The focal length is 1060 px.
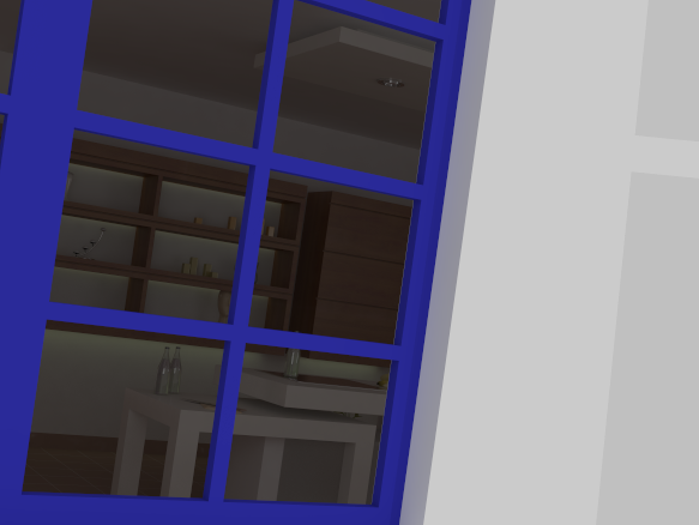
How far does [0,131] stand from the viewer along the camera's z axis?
6378mm

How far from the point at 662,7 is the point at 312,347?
1124 millimetres

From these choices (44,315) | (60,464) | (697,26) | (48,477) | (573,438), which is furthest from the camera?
(60,464)

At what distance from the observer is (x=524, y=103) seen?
2.24 metres

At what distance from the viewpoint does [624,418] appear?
7.90ft

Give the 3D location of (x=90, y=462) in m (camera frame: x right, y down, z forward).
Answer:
(-1.63, 1.26, 6.64)

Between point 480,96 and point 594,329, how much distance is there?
0.58 metres

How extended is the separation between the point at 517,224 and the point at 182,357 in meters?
5.43

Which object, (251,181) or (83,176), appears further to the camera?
(83,176)

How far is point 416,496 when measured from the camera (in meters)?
2.17

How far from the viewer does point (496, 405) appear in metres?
2.22

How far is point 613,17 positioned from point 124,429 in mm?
3497

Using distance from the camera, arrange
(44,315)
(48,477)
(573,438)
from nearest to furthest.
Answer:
(44,315) < (573,438) < (48,477)

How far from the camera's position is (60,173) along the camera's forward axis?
1833 millimetres

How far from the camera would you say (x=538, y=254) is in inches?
89.4

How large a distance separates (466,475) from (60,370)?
17.2 feet

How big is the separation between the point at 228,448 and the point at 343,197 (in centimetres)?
564

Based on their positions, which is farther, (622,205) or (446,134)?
(622,205)

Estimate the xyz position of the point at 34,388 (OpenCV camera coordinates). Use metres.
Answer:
(-0.55, 0.22, 1.82)

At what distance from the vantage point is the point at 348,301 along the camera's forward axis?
25.1 feet

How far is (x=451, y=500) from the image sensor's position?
2172mm

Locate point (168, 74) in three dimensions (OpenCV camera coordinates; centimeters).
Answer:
(-115, -119, 677)

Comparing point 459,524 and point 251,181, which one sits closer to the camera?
point 251,181
